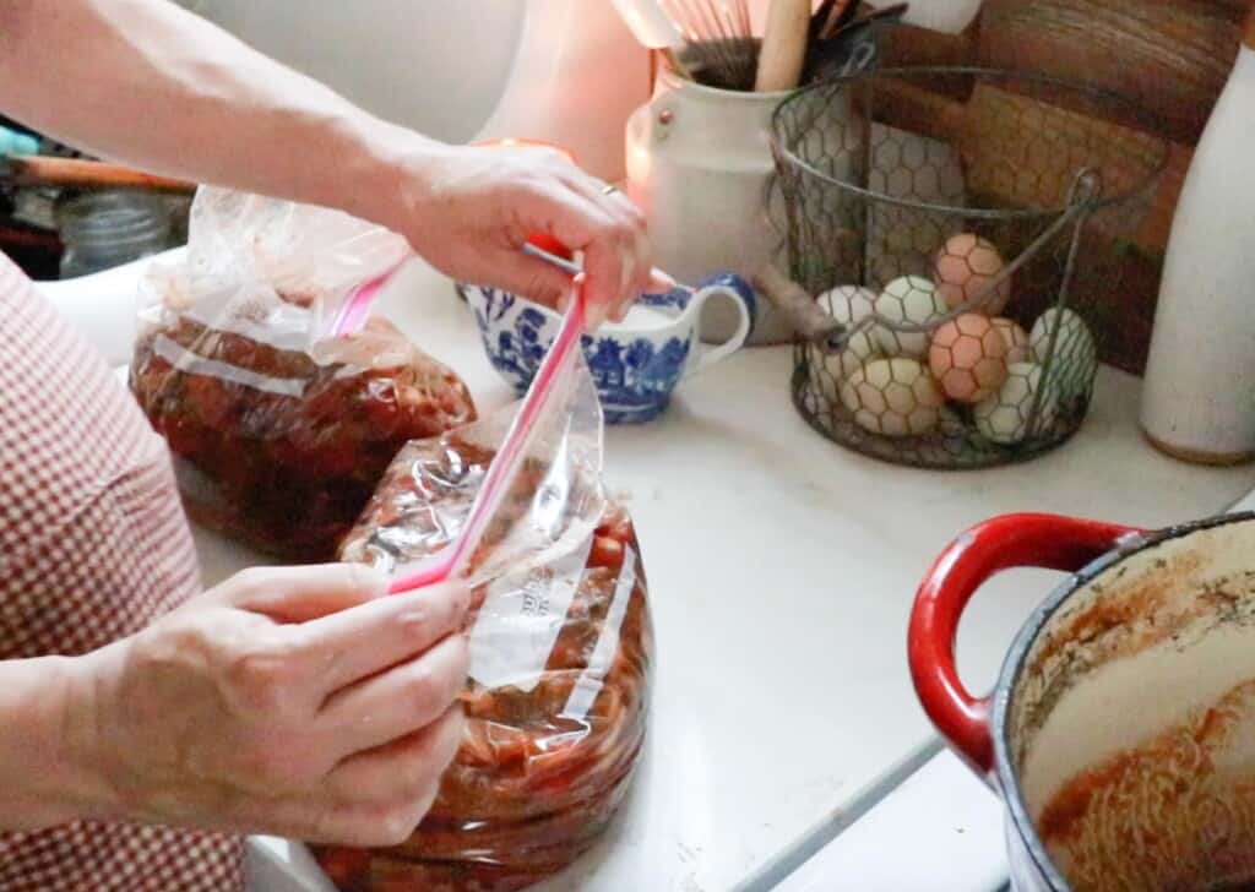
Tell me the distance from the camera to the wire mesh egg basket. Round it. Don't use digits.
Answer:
One hundred twenty-one centimetres.
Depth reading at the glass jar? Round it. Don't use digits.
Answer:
One hundred fifty centimetres.
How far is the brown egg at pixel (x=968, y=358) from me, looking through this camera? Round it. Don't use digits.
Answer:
One hundred nineteen centimetres.
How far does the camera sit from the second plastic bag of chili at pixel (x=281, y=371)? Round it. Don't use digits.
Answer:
One hundred twelve centimetres.
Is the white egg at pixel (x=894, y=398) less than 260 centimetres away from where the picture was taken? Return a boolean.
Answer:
True
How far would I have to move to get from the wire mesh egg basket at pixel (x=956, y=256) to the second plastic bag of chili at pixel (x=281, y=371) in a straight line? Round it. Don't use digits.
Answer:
Thirty-seven centimetres.
